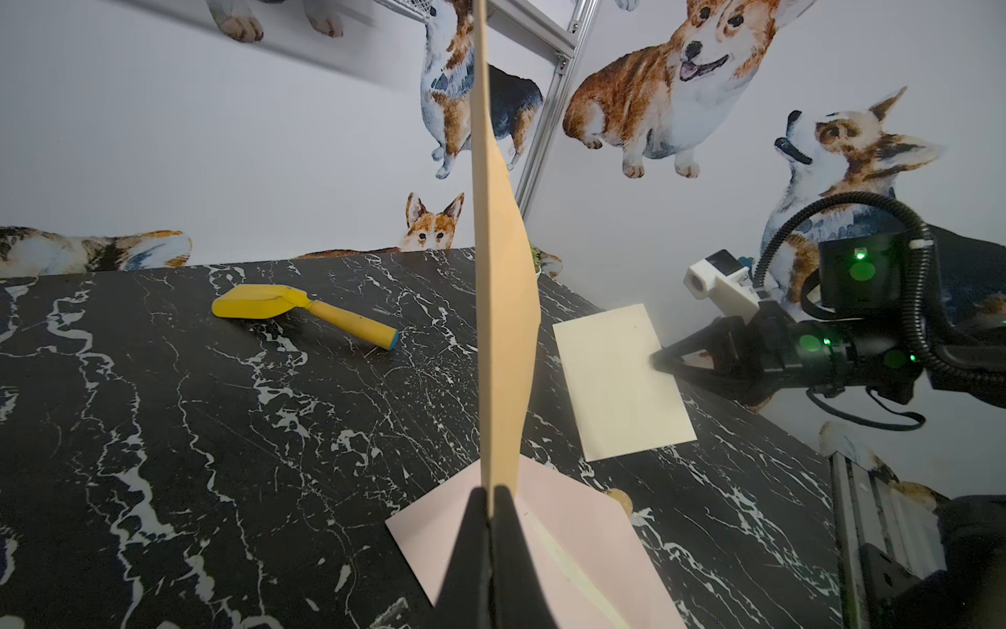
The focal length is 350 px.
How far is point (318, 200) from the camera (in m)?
0.54
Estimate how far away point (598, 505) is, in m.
0.33
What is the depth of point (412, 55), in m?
0.55
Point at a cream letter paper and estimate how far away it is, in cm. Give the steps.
Position in the image: (614, 381)
Edges: (569, 395), (661, 373)
Apparent size = √((661 − 569)² + (395 − 373)²) = 95 px
Real size ≈ 9.3 cm
Distance from the camera = focal length × real size ÷ apparent size = 350 × 9.3 ÷ 95 = 34.3 cm
